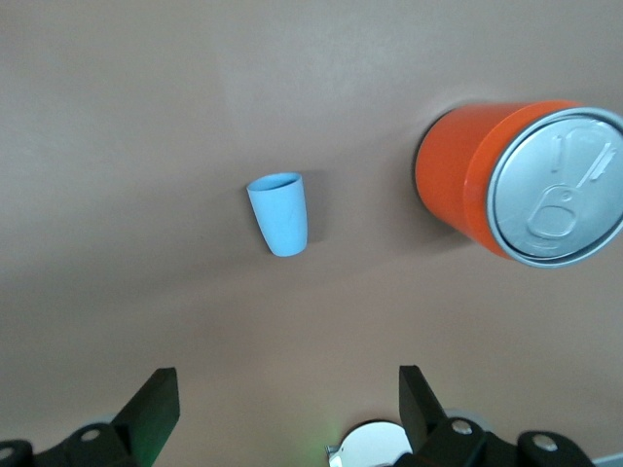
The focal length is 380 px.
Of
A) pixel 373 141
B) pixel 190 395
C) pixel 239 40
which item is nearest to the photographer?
pixel 239 40

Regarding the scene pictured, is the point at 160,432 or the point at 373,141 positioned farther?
the point at 373,141

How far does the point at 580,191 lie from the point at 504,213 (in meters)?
0.08

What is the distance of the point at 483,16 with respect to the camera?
0.51 metres

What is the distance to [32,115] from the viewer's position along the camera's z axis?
50.9 centimetres

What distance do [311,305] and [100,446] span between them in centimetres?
54.0

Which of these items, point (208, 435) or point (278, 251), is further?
point (208, 435)

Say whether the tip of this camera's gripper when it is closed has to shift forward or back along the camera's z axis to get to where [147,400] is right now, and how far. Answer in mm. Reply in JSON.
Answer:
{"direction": "back", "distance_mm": 38}

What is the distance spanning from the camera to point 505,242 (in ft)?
1.33

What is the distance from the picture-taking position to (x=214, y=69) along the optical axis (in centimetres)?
50.8

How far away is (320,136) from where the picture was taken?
1.793ft

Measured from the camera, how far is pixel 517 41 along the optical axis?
1.712 ft

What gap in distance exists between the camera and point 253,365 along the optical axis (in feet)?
2.18

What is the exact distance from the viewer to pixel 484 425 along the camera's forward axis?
0.75 m

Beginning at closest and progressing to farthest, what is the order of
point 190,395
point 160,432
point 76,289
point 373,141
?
1. point 160,432
2. point 373,141
3. point 76,289
4. point 190,395

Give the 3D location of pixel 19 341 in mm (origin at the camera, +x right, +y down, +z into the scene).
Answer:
(-485, 175, 615)

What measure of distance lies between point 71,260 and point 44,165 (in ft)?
0.48

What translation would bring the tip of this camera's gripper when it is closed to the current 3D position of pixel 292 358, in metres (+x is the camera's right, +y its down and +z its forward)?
(-0.027, 0.159, 0.501)

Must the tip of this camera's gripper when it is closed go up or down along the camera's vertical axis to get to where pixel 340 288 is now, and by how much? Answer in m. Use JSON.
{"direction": "down", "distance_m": 0.029}

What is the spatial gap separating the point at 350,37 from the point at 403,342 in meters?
0.50

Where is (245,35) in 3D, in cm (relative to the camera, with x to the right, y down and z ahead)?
(-9.1, -26.5, 49.7)

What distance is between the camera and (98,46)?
0.49 m

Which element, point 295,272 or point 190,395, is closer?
point 295,272

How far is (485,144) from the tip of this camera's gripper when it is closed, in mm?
344

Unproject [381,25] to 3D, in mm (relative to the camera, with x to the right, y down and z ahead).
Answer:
(91, -282, 504)

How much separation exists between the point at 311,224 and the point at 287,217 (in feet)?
0.24

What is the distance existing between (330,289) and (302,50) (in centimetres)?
36.4
